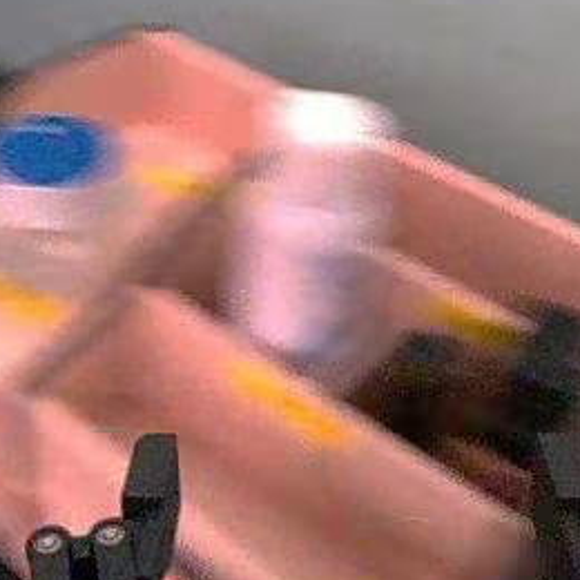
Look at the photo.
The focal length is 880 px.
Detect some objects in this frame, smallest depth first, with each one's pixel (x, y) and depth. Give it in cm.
- black plastic part: [422, 364]; 29.4 cm
- white plastic bottle: [302, 286]; 30.0 cm

